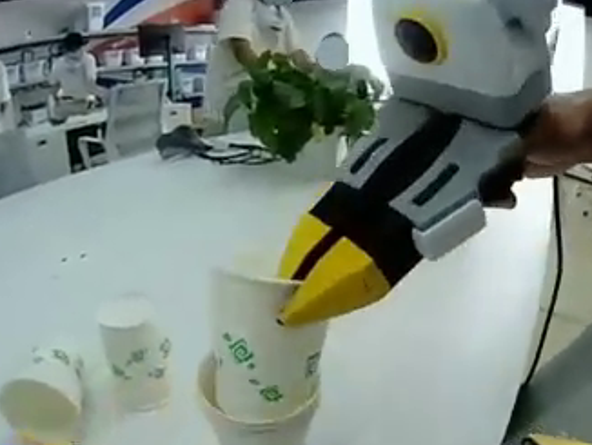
Along the camera's viewing axis, point x=209, y=367 is 210 millimetres out.
Measured in 3D, the distance from point x=538, y=295 to the green potted plant at x=298, y=106 is 575 millimetres.
In camera coordinates, point x=405, y=226 has a depth of 153 millimetres.
Measured from the camera, the closer of point x=540, y=182 and the green potted plant at x=298, y=106 is the green potted plant at x=298, y=106.
Point x=538, y=295 is at a depth of 454 millimetres.
Point x=62, y=307 is at a depth of 412 millimetres.
